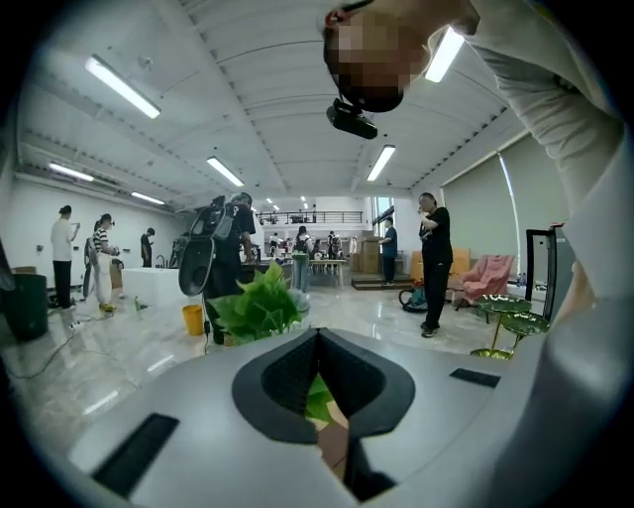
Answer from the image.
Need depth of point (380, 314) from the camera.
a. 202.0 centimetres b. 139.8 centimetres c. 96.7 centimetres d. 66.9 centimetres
a. 202.0 centimetres
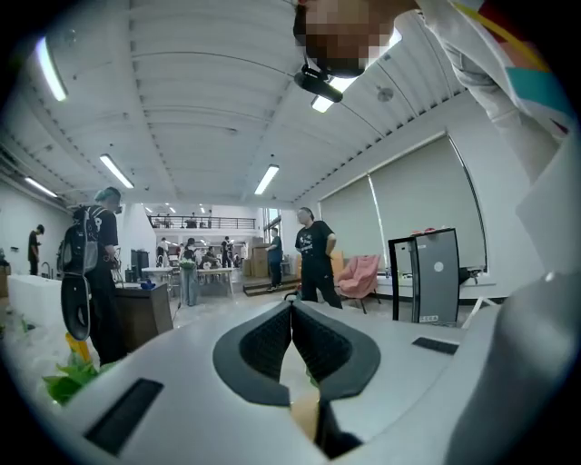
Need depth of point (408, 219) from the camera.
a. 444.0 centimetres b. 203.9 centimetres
b. 203.9 centimetres
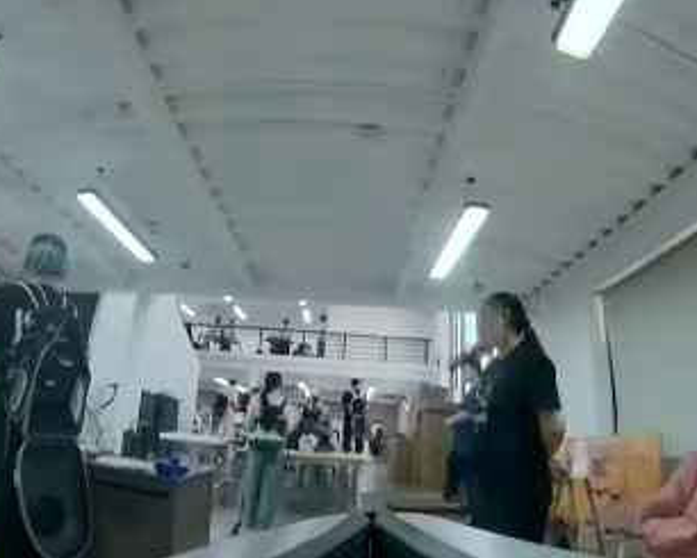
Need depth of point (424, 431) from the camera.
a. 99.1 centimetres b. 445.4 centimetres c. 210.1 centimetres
b. 445.4 centimetres
